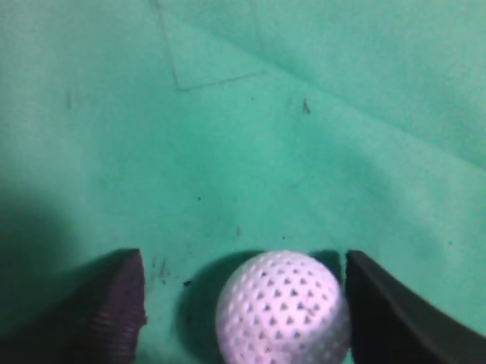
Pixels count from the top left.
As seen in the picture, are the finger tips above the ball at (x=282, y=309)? yes
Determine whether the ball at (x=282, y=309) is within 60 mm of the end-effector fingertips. yes
